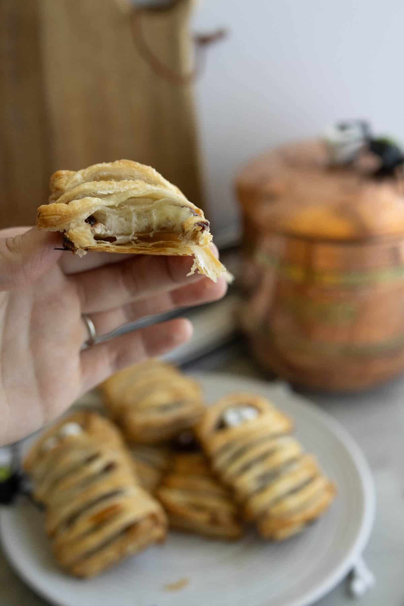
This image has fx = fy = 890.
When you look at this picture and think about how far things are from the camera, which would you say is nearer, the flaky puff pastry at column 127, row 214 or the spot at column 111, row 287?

The flaky puff pastry at column 127, row 214.

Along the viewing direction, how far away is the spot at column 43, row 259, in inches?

Approximately 13.4 inches.

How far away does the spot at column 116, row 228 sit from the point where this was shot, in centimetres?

Approximately 34.4 centimetres.

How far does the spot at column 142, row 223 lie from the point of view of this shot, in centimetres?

Approximately 34.3 centimetres.

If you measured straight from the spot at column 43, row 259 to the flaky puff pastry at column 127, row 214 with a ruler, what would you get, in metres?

Approximately 0.036 metres.

